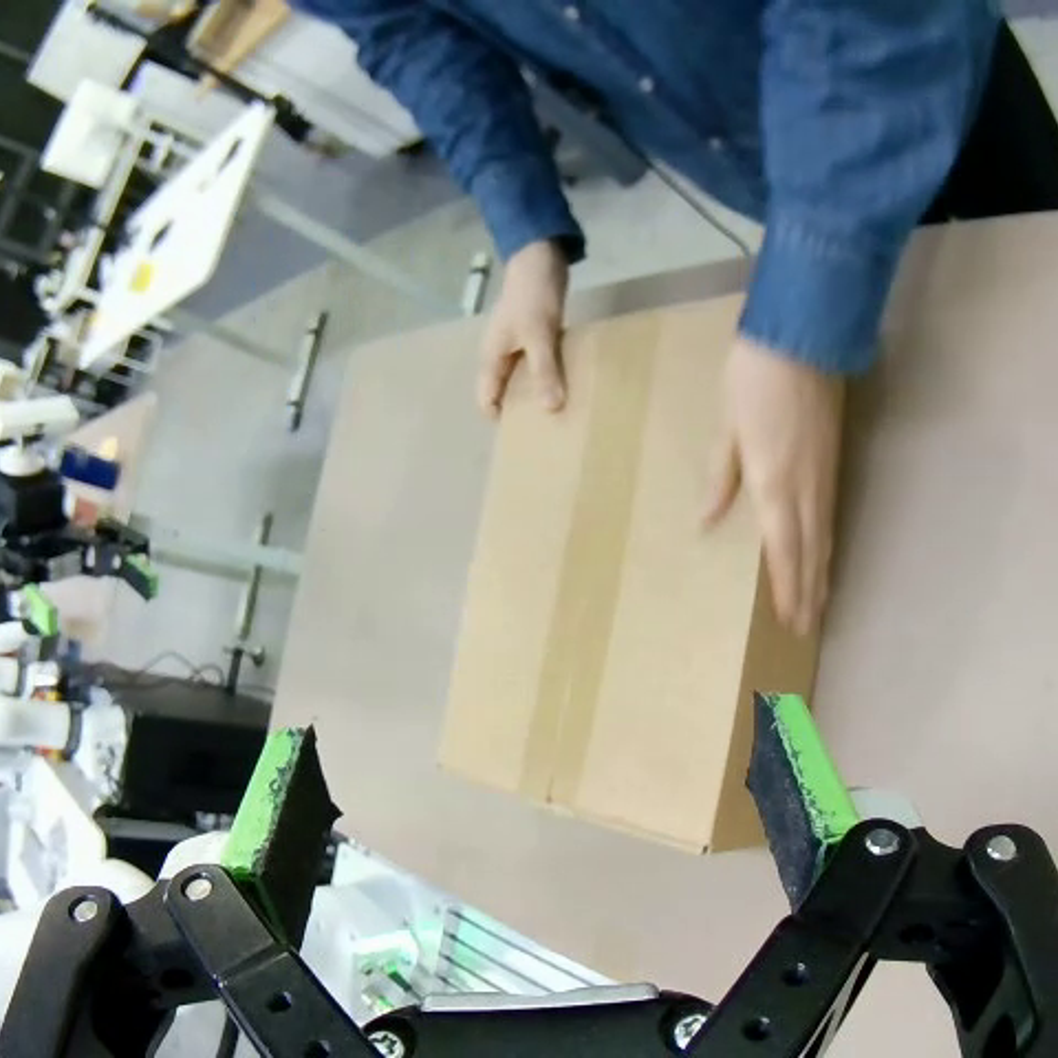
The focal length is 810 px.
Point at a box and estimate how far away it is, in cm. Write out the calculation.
Pixel: (622, 638)
Edges: (601, 823), (706, 302)
Apparent span = √((706 − 601)² + (823 − 302)²) = 531 px
Real span ≈ 34.8 cm
Distance from the camera = focal length × real span ÷ apparent span = 810 × 34.8 ÷ 531 = 53.1 cm
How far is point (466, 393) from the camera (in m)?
0.860
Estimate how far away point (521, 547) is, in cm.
59.5
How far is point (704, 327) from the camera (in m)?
0.515
